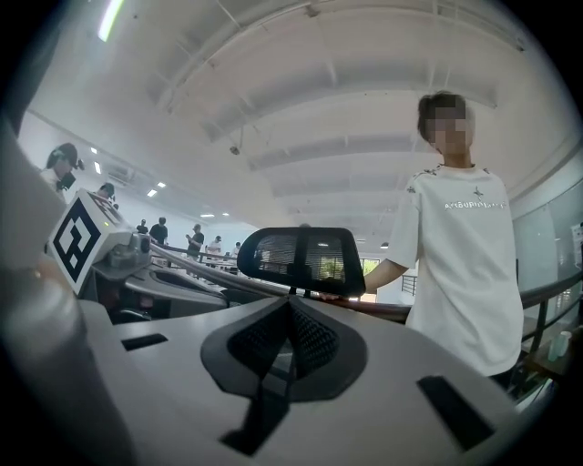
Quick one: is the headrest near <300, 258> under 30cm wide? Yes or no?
Yes

